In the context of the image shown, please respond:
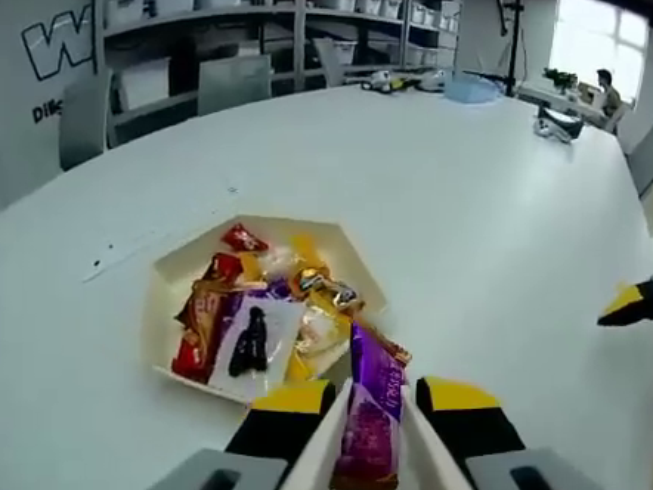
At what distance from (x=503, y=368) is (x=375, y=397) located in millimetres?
151

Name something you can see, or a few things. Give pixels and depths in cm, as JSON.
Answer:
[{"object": "shiny purple snack packet", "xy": [371, 405], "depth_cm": 11.4}, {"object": "table", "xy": [513, 214], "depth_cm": 38.7}]

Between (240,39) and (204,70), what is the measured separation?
994 millimetres

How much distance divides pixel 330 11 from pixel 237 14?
0.867 m

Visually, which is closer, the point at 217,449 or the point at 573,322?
the point at 217,449

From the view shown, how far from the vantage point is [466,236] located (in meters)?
0.346

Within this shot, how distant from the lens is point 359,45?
300.2 cm

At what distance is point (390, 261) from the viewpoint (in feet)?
1.039

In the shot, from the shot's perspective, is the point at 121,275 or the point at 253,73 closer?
the point at 121,275

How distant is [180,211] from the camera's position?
416 millimetres

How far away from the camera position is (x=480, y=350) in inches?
8.75

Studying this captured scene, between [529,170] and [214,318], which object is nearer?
[214,318]

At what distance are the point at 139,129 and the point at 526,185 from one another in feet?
7.383

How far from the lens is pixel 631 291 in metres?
0.162

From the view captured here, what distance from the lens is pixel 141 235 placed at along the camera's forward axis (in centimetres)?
37.3

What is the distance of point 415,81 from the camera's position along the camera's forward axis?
3.763 feet

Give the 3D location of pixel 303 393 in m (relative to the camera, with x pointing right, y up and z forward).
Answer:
(-0.009, -0.050, 0.097)

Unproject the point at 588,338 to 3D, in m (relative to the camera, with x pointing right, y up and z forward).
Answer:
(0.246, -0.093, 0.209)
